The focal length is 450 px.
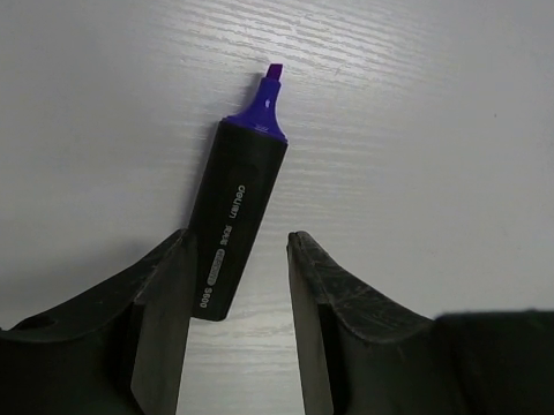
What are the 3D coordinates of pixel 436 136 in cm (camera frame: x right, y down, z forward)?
(7.2, -3.2, 20.5)

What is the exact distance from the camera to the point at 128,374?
75 millimetres

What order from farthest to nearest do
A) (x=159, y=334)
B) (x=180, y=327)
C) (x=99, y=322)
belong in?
(x=180, y=327) → (x=159, y=334) → (x=99, y=322)

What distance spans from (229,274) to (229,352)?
0.037 meters

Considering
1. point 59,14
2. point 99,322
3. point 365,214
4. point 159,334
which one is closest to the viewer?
point 99,322

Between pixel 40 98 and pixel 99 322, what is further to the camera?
pixel 40 98

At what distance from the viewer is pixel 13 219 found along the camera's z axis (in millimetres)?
149

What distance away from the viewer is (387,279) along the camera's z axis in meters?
0.206

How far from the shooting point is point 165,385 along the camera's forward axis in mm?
103

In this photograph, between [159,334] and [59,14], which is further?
[59,14]

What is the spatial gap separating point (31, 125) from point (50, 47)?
0.027 m

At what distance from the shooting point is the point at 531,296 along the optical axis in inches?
9.39

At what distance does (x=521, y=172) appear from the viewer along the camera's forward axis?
22.5cm

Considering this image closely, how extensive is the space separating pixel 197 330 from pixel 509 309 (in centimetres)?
15.9

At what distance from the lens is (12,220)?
0.489 feet

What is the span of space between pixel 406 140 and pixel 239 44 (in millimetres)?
84

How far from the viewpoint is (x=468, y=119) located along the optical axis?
0.686ft

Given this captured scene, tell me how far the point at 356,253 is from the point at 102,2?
13.9cm

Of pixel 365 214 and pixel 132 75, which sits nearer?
pixel 132 75

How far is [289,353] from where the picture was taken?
193 millimetres

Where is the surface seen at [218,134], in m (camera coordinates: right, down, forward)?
(-0.021, -0.026, 0.161)

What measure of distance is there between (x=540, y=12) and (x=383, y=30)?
0.088 m

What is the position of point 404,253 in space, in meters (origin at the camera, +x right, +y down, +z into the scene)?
(0.057, 0.020, 0.207)
